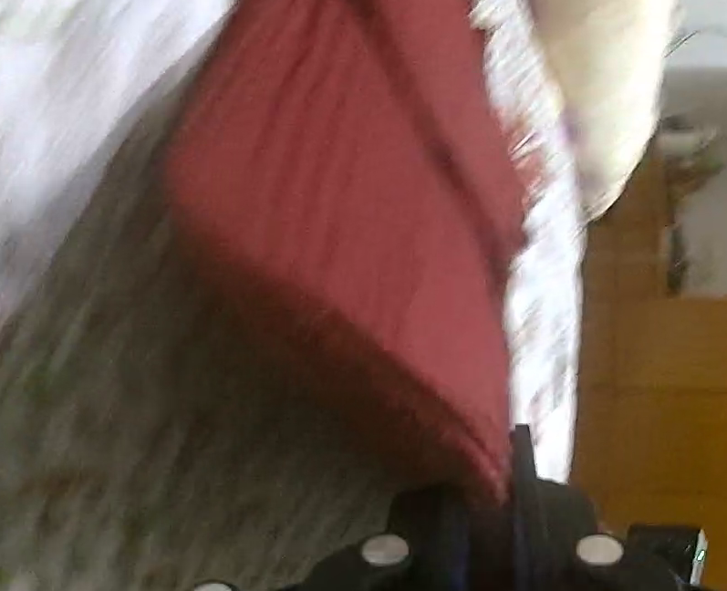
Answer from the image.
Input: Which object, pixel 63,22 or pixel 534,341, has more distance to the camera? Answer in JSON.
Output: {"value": "pixel 534,341"}
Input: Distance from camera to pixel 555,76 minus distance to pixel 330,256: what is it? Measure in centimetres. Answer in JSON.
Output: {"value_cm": 60.4}
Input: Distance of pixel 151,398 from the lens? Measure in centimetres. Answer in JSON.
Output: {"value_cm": 18.9}
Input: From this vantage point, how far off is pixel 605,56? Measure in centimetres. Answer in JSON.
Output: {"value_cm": 81.3}
